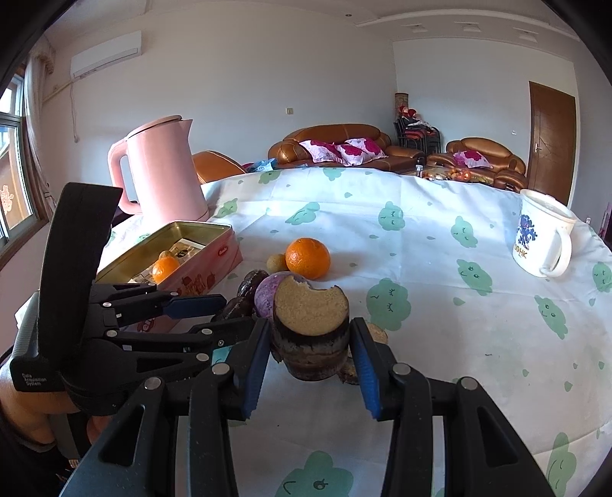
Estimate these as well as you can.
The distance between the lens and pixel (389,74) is 315.4 centimeters.
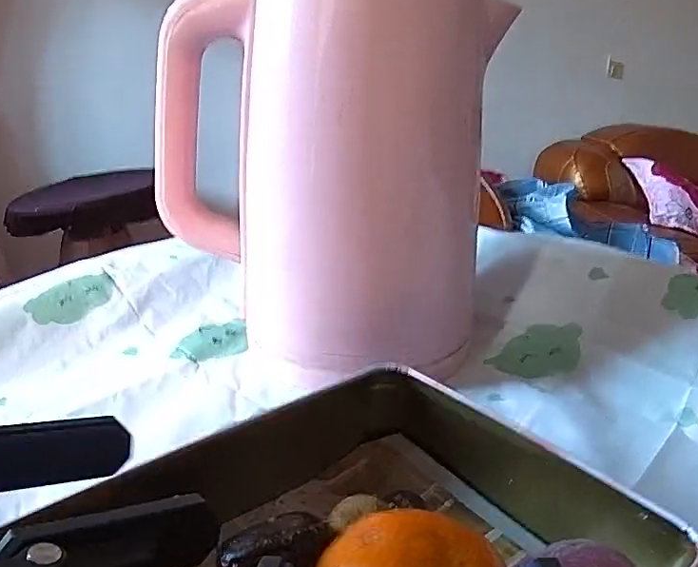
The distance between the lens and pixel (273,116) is 28.6 centimeters.
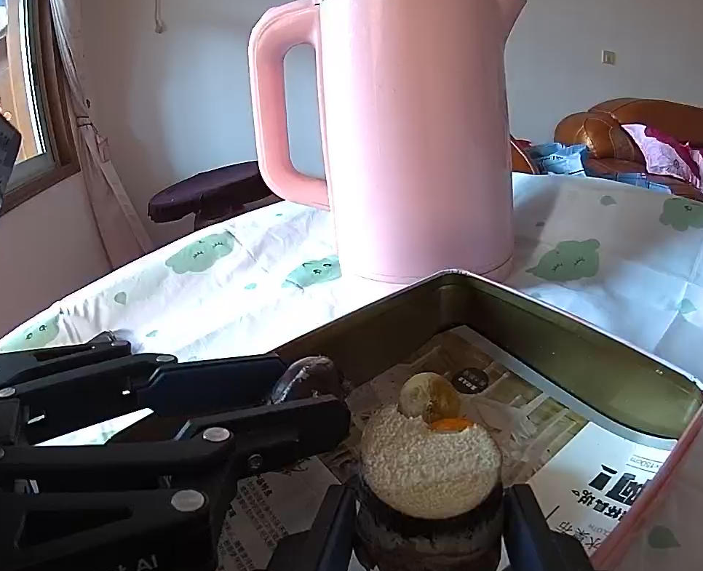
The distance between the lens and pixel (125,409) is 14.1 centimeters.
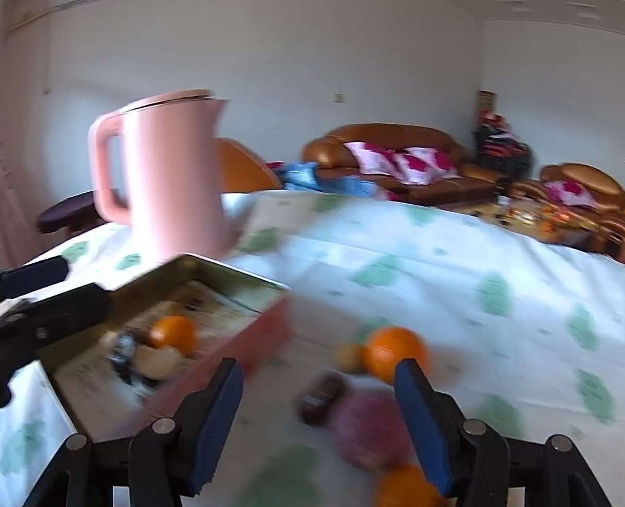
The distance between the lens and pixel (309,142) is 273.7 centimeters.
